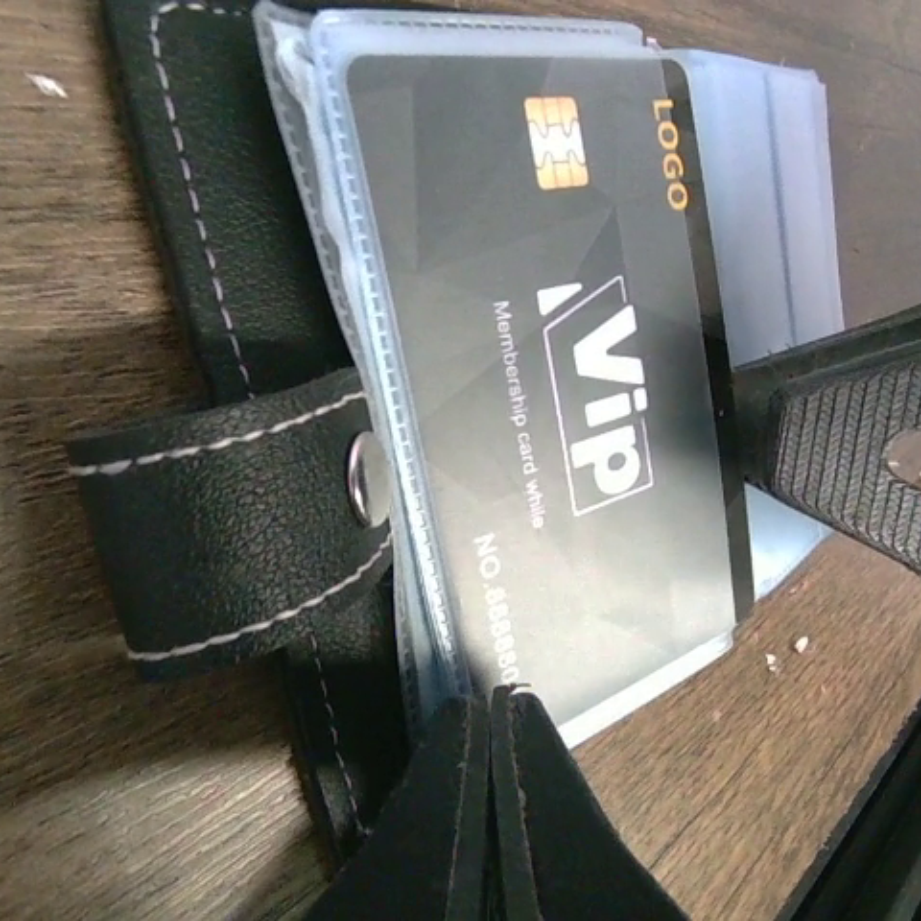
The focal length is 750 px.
**How far does the dark grey credit card extend at its longest (m)? Just the number.**
0.083

